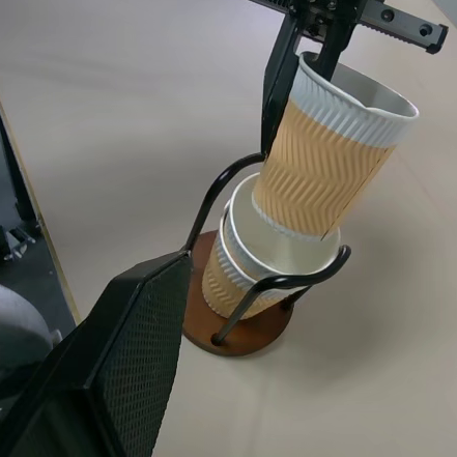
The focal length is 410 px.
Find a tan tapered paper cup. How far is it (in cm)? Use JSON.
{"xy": [342, 125], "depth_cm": 18.2}
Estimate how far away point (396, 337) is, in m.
0.366
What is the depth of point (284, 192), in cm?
21.4
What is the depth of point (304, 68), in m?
0.186
